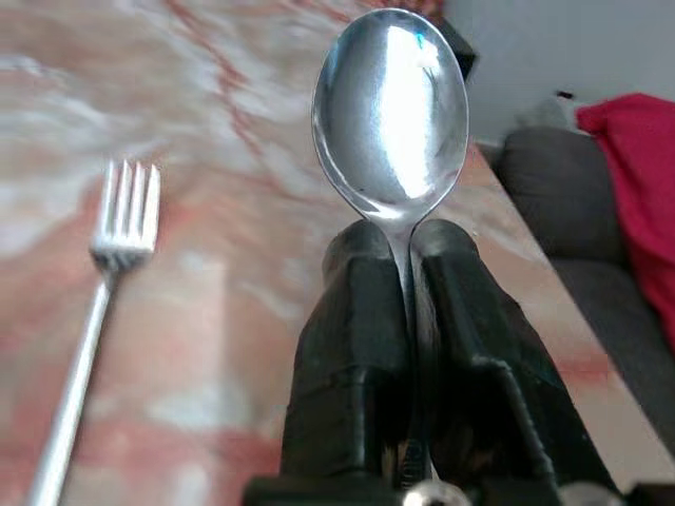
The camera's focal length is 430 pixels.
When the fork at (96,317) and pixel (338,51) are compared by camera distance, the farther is the fork at (96,317).
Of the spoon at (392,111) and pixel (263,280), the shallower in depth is the spoon at (392,111).
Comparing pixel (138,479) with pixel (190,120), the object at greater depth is pixel (190,120).
